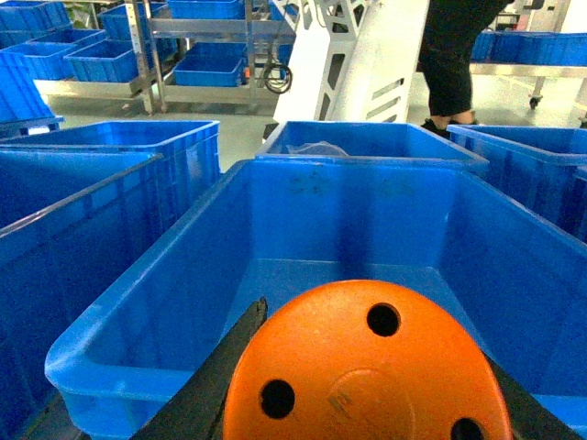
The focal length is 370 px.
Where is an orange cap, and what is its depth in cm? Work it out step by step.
Position in the image: (367, 367)
Edge pixels: (238, 359), (487, 359)
Size in the image = 487 − 238 = 249 px
Physical size ≈ 4.3 cm
Depth = focal length × physical size / size in the image = 370 × 4.3 / 249 = 6.4 cm
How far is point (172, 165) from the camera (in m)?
0.676
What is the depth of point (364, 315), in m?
0.065
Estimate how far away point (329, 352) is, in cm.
6.2
